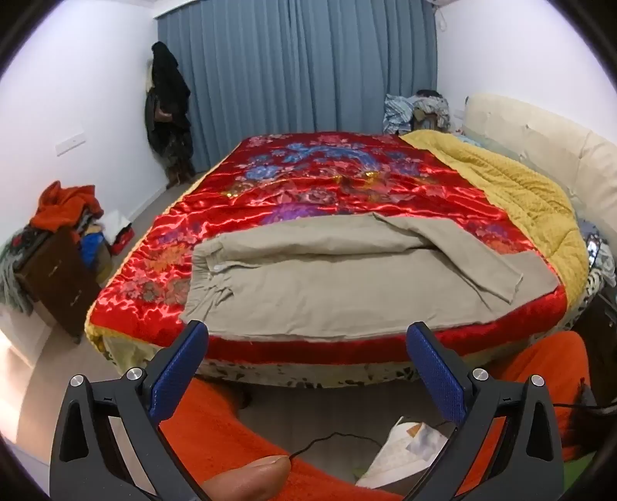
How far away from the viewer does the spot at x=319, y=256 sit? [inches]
Maybe 17.1 inches.
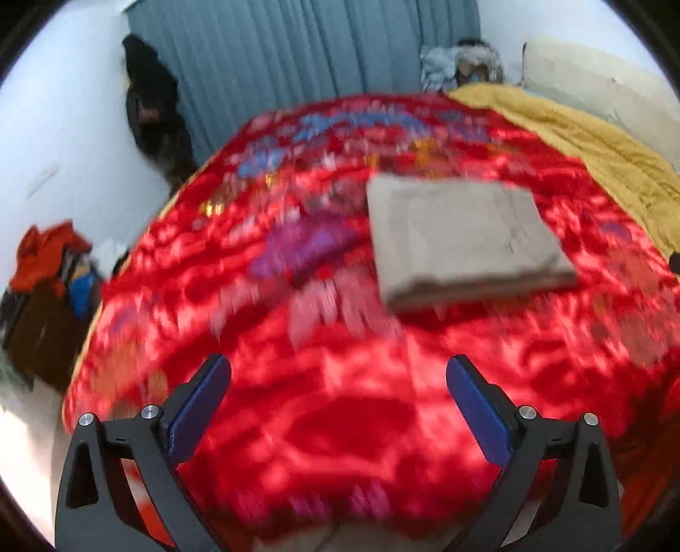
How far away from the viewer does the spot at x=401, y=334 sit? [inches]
Maybe 10.0 inches.
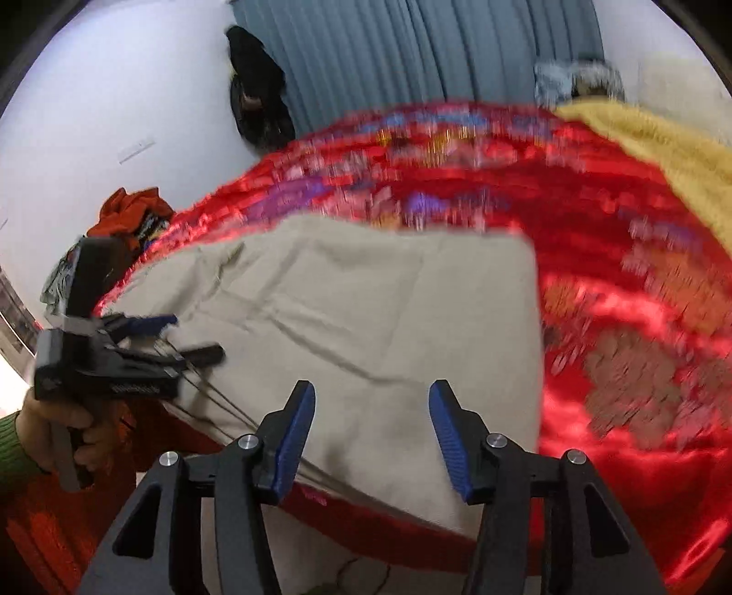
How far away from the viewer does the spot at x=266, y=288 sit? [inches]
Maybe 9.1 inches.
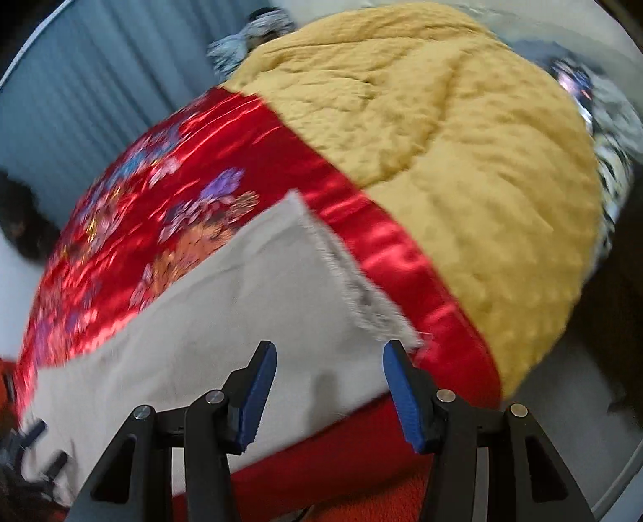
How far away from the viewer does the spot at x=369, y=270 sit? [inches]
Maybe 5.8 inches.
